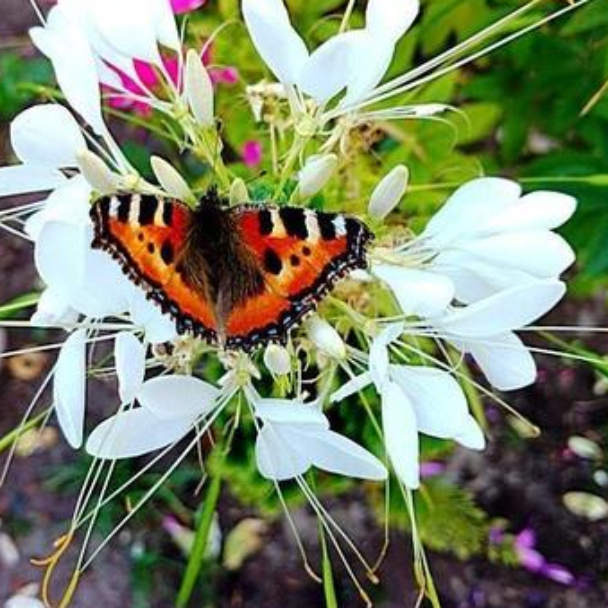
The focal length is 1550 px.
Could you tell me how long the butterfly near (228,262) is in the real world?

1.9 inches

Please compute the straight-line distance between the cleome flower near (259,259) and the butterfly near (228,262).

0.2 inches

